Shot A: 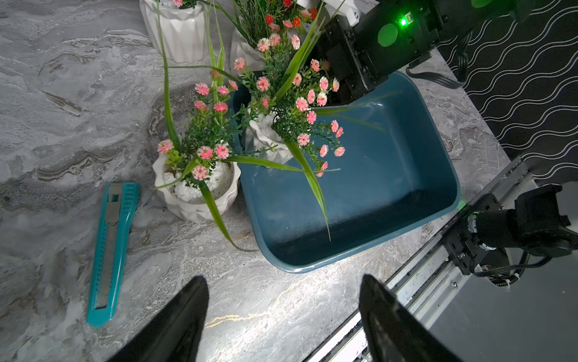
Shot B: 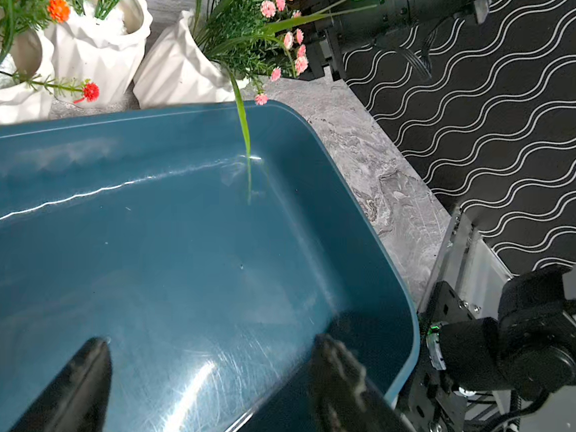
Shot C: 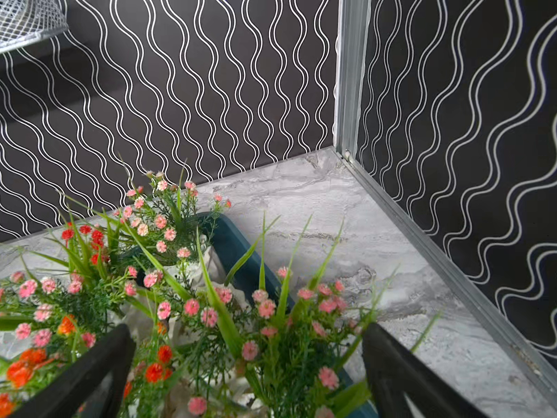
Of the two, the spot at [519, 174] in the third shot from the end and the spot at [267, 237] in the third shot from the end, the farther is the spot at [519, 174] in the third shot from the end.
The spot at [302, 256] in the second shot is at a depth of 382 millimetres.
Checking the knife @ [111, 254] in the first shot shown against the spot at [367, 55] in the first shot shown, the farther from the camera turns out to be the knife @ [111, 254] in the first shot shown.
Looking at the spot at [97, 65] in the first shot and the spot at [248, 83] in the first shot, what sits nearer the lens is the spot at [248, 83] in the first shot.
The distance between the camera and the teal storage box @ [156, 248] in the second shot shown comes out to 268 millimetres.
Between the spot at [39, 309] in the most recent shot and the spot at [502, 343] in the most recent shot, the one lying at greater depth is the spot at [502, 343] in the most recent shot.
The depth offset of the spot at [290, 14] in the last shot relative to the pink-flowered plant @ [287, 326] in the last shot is 250 millimetres.
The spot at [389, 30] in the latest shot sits 353 millimetres from the camera.
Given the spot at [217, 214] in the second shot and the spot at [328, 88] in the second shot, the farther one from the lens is the spot at [328, 88] in the second shot.
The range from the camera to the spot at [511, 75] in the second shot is 563 millimetres.
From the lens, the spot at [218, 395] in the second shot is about 265 millimetres away.
